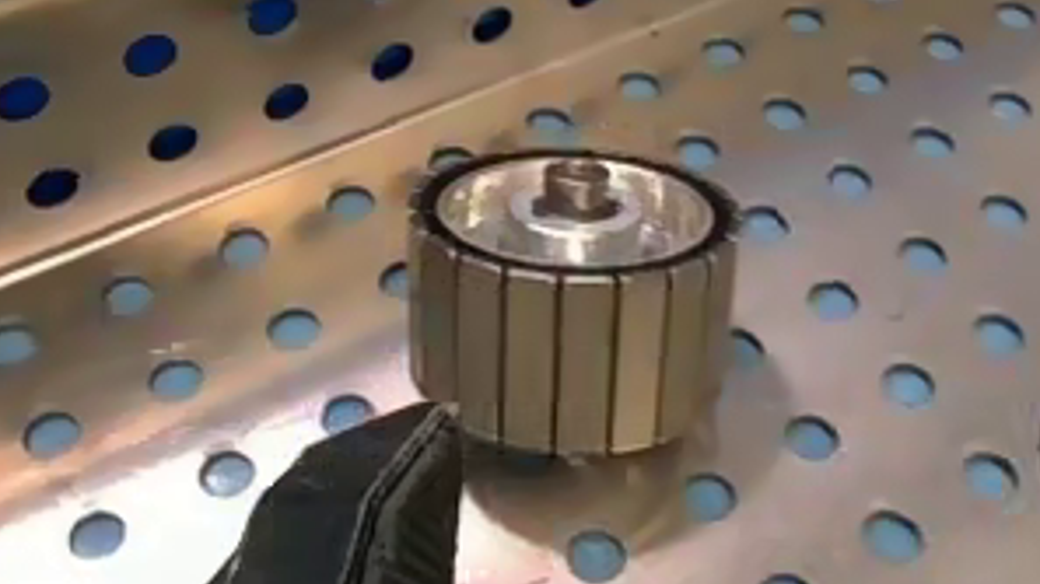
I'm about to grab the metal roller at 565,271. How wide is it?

3.3 cm

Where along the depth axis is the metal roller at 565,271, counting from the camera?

13.2 cm

